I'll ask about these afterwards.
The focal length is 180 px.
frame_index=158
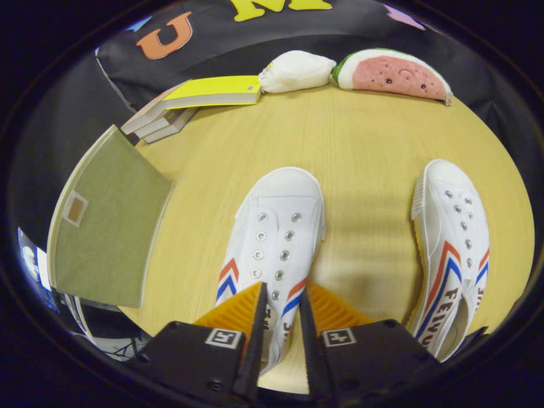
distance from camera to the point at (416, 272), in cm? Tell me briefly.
I'd say 11.5 centimeters.
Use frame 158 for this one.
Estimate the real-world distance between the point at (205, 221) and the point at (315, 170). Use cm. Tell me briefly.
It comes to 16.2 centimeters.
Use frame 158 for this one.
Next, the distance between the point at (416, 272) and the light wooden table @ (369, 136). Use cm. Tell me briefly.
My estimate is 21.7 centimeters.
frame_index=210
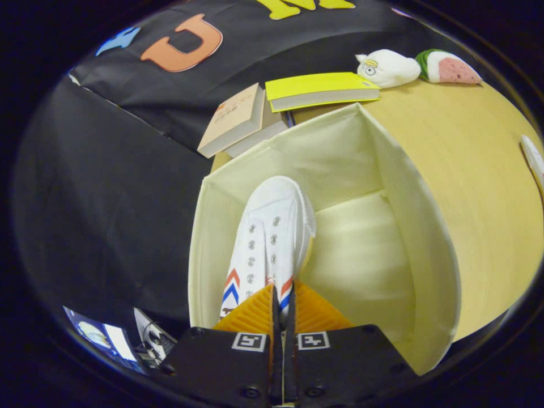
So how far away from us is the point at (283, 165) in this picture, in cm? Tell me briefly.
I'd say 21.2 centimeters.
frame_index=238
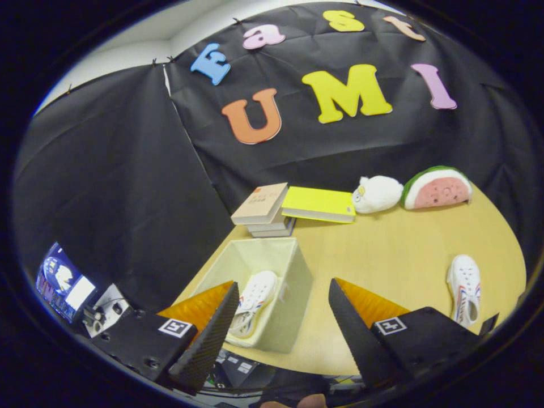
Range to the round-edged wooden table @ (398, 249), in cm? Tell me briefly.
The round-edged wooden table @ (398, 249) sits about 40.6 centimeters away.
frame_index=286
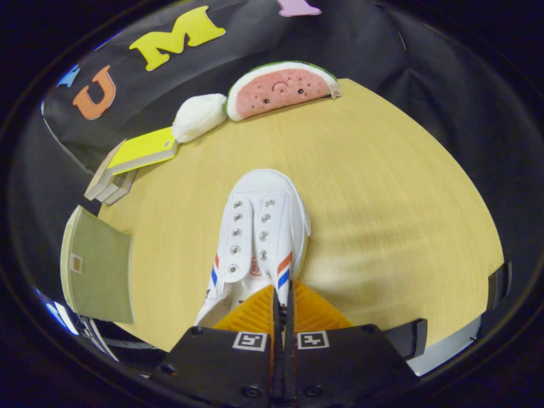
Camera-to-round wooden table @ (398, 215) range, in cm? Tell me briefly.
Close to 16.8 centimeters.
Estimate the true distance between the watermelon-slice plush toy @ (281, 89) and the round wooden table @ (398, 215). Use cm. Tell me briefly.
That's roughly 37.6 centimeters.
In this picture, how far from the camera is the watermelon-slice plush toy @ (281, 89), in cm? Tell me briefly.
Close to 33.6 centimeters.
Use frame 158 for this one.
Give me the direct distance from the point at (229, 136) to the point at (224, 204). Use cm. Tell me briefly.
Around 19.0 centimeters.
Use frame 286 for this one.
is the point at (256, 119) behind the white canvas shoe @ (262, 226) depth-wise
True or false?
true
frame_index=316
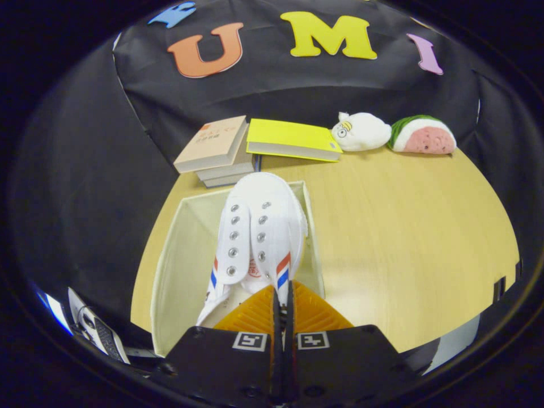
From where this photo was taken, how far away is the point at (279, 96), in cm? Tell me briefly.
I'd estimate 44.5 centimeters.
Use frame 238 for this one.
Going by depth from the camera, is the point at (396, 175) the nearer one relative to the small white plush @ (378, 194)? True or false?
false
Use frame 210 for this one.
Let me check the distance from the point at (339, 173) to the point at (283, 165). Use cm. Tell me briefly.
I'd say 7.5 centimeters.
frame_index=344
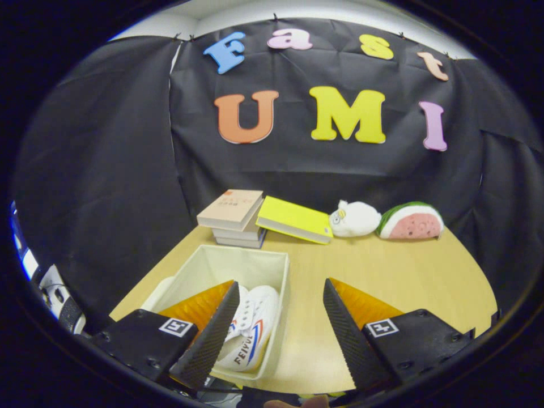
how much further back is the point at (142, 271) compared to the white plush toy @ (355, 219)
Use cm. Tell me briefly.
Approximately 19.3 centimeters.
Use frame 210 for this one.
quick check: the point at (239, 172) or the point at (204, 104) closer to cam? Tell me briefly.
The point at (239, 172) is nearer the lens.
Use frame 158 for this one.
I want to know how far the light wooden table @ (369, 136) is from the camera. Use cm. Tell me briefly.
Somewhere near 22.3 centimeters.
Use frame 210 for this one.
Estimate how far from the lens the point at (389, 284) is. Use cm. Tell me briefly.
About 18.1 centimeters.
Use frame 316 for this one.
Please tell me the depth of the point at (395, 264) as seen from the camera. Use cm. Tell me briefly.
19.0 centimeters.
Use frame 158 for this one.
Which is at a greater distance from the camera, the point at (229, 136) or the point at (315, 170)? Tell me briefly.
The point at (229, 136) is further away.
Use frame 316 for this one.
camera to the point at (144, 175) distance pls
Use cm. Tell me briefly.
Roughly 53.8 centimeters.
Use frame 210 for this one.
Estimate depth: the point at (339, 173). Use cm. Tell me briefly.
That's 22.5 centimeters.
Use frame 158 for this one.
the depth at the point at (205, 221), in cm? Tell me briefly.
I'd estimate 23.5 centimeters.
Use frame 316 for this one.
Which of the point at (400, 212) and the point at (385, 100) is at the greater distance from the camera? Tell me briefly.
The point at (385, 100) is more distant.
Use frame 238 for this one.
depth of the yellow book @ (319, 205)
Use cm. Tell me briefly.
Somewhere near 64.5 centimeters.
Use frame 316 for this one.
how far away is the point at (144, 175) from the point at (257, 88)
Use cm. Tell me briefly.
I get 50.8 centimeters.
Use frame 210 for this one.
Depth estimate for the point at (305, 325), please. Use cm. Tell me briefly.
7.6 centimeters from the camera.
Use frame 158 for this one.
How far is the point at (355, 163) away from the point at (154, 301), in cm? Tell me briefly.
About 35.9 centimeters.
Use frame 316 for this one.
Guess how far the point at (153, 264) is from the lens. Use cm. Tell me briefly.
It's 29.2 centimeters away.
